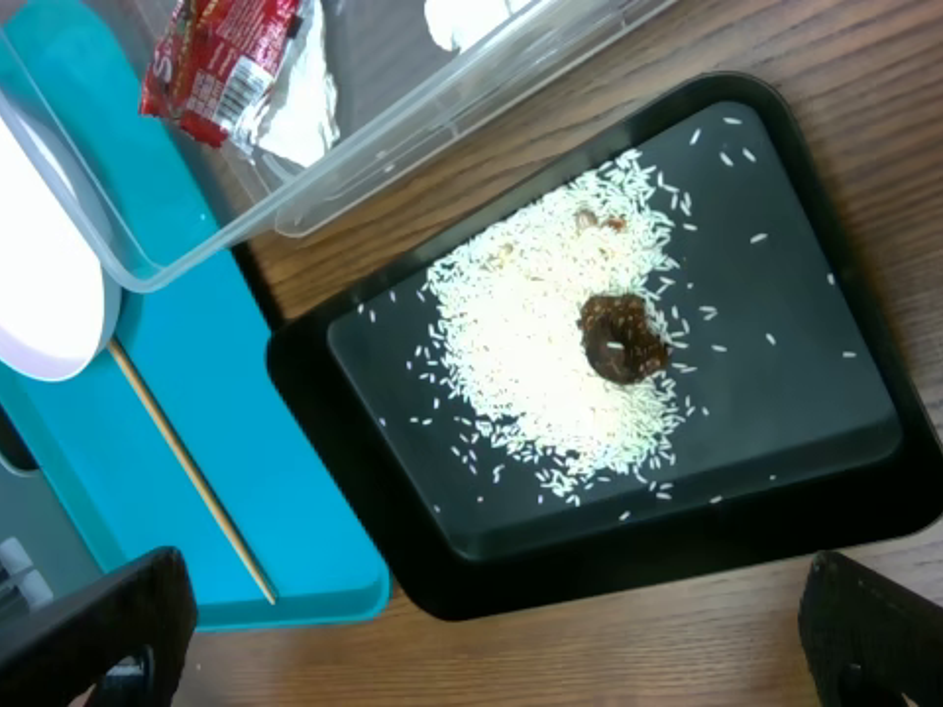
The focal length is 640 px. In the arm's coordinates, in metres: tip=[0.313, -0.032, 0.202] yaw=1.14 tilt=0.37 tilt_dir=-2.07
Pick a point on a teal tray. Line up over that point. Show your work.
Teal tray: at (191, 330)
Going straight down, the gripper lands at: (673, 256)
Gap right in the picture ~ -0.293 m
Gap up in the picture ~ -0.079 m
Picture right, in the arm's axes = (cos(yaw), sin(yaw)) = (cos(1.14), sin(1.14)) = (0.418, 0.909)
Picture up, in the arm's axes = (-sin(yaw), cos(yaw)) = (-0.909, 0.418)
Move = gap right * picture right + gap up * picture up = -0.293 * (0.418, 0.909) + (-0.079) * (-0.909, 0.418) = (-0.051, -0.299) m
Target = tip + move = (0.313, -0.032) + (-0.051, -0.299) = (0.262, -0.331) m
Distance to move = sqrt((-0.051)**2 + (-0.299)**2) = 0.303 m
Lined up before the move (within 0.02 m)? 0.303 >= 0.02, so no
